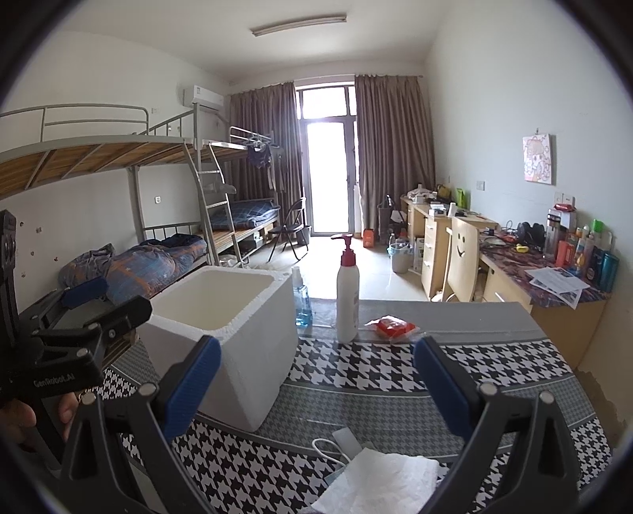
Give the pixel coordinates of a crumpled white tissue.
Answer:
(379, 480)

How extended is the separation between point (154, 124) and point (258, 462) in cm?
331.0

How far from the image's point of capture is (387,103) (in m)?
2.98

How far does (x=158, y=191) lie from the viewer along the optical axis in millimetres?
2349

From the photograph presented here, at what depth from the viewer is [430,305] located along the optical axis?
0.54 m

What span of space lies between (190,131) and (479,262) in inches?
143.13

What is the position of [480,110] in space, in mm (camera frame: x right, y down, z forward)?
(1445, -1403, 1420)

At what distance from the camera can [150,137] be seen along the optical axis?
119.7cm

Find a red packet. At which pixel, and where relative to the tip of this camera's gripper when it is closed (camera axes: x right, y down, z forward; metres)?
(391, 328), offset (0.138, 0.074, 0.303)

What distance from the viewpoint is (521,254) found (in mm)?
828

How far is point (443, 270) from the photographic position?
174.3 centimetres

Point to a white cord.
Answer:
[330, 451]

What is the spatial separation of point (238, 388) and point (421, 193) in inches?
119.89

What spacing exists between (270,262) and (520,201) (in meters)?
2.77

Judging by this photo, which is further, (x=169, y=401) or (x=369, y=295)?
(x=369, y=295)

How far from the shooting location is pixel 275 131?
344.1 cm

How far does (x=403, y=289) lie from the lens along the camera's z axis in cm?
222.2

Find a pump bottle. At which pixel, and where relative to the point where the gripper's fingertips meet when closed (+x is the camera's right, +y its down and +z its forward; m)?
(347, 295), offset (0.050, 0.007, 0.275)

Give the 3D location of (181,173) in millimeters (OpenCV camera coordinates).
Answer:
(-1828, -1291, 2726)

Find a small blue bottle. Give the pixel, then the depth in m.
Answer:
[302, 297], 0.479 m

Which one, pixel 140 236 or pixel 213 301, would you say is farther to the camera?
pixel 140 236

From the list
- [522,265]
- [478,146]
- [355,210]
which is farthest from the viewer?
[355,210]
